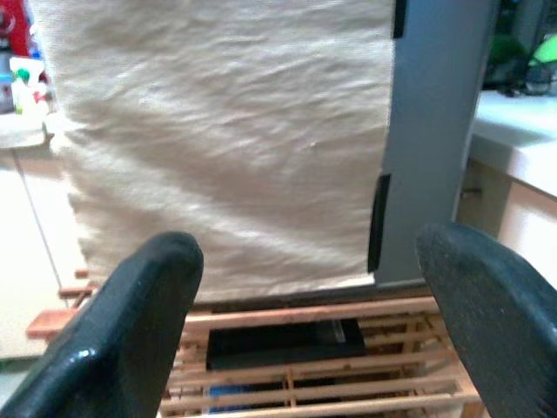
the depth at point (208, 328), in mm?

Point (208, 328) sits about 423 mm away.

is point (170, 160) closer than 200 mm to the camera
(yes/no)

No.

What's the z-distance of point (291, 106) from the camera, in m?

It's about 0.318 m away.

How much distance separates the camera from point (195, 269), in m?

Estimated at 0.096 m.

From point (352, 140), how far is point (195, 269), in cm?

26.7 cm

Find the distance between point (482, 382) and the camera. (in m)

0.074 m, roughly.

